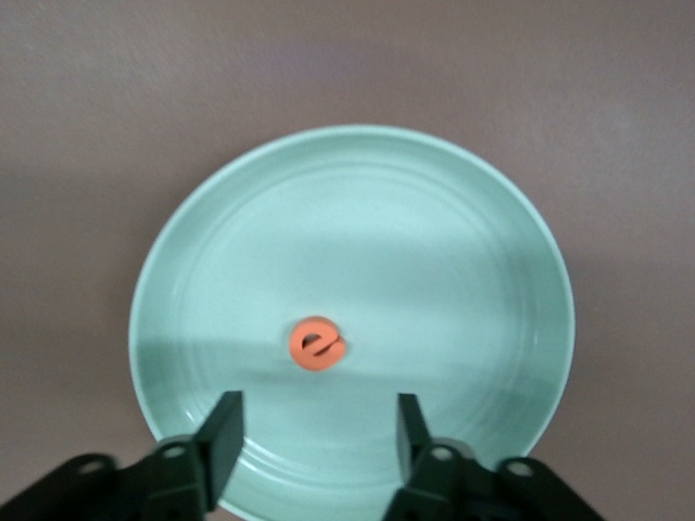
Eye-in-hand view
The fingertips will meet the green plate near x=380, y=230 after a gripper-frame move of 2.5 cm to the right, 7.0 cm up and 3.8 cm forward.
